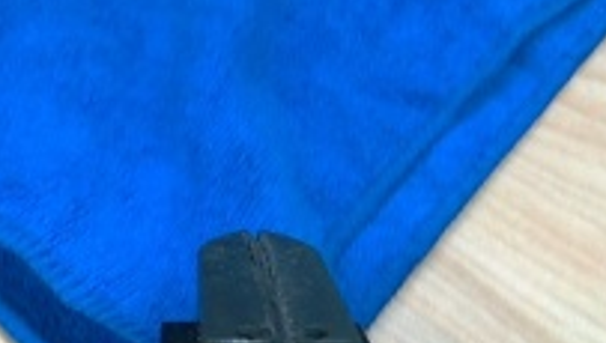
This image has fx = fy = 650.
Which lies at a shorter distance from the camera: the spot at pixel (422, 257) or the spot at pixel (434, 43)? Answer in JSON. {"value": "spot at pixel (422, 257)"}
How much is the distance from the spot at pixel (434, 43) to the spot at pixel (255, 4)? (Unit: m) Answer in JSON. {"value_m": 0.054}
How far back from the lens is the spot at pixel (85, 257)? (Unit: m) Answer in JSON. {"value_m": 0.146}
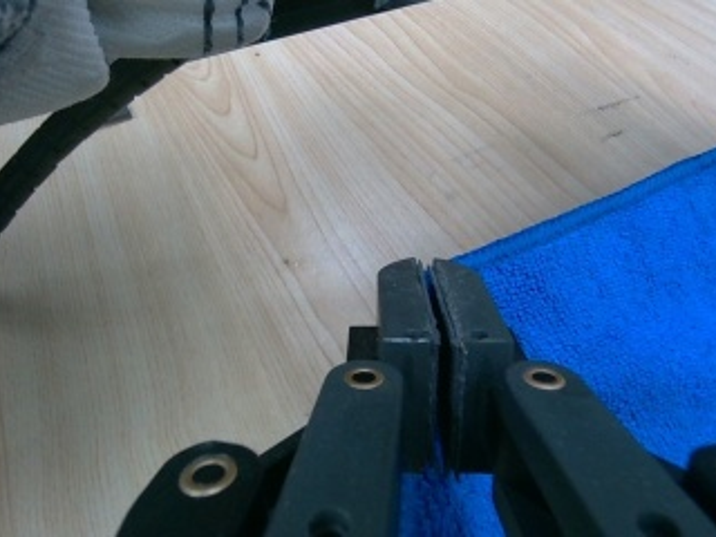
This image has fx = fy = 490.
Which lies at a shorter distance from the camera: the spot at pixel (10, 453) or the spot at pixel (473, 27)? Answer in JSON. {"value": "spot at pixel (10, 453)"}
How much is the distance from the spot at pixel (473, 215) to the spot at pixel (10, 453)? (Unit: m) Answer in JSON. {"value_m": 0.190}
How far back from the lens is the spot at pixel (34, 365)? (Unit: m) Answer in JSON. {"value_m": 0.177}
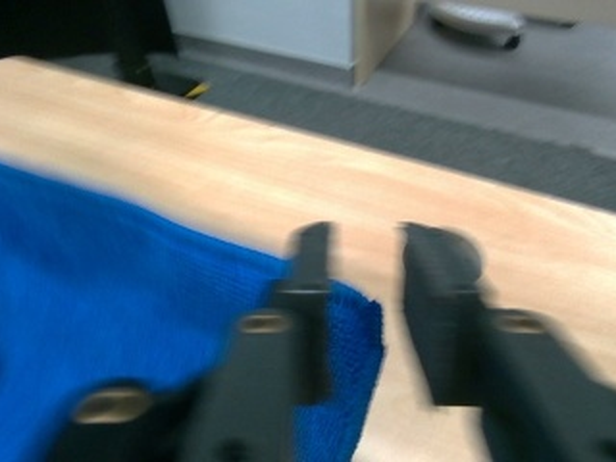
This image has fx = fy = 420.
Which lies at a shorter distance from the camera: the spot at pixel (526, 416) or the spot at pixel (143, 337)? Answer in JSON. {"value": "spot at pixel (526, 416)"}
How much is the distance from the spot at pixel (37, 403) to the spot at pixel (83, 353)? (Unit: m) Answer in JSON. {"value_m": 0.030}
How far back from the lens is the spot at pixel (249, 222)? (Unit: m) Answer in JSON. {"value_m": 0.303}
